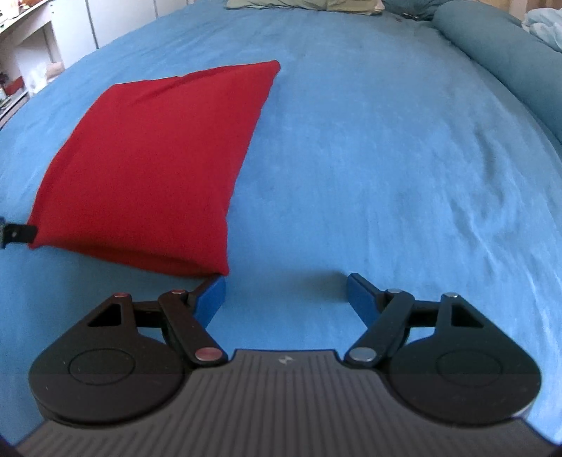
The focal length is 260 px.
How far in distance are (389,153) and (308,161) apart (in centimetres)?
7.7

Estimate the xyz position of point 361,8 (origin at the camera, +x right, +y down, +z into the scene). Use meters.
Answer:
(0.275, -0.785, 0.695)

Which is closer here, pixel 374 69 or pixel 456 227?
pixel 456 227

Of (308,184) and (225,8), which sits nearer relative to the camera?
(308,184)

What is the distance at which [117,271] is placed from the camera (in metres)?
0.143

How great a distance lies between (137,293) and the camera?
0.132 m

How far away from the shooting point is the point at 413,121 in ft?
0.848

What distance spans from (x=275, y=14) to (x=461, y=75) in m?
0.634

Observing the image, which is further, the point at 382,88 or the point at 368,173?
the point at 382,88

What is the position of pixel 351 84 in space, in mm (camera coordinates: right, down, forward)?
(86, -183, 308)

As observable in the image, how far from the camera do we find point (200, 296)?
98 millimetres

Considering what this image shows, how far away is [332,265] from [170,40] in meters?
0.684

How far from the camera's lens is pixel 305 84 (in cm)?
30.1

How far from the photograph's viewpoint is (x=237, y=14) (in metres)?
0.685

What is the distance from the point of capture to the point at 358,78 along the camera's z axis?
1.066 ft

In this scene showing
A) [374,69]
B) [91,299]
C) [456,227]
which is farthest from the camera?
[374,69]

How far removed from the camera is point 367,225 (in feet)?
0.558

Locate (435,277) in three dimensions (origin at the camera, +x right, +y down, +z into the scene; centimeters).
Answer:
(9.5, 3.6, 14.6)

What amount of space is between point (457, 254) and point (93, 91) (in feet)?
1.857

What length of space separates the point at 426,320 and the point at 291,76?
0.337m

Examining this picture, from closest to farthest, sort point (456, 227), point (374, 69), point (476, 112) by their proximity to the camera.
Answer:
point (456, 227) < point (476, 112) < point (374, 69)

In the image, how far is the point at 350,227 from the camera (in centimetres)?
16.9
